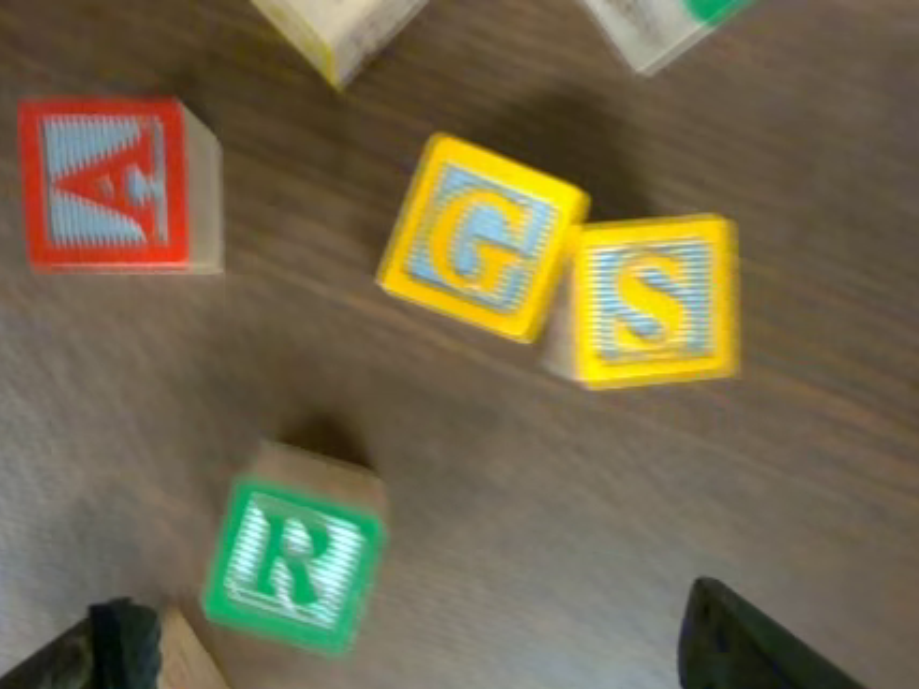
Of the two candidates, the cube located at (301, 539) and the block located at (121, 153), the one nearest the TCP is the cube.
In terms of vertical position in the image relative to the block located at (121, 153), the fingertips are further down.
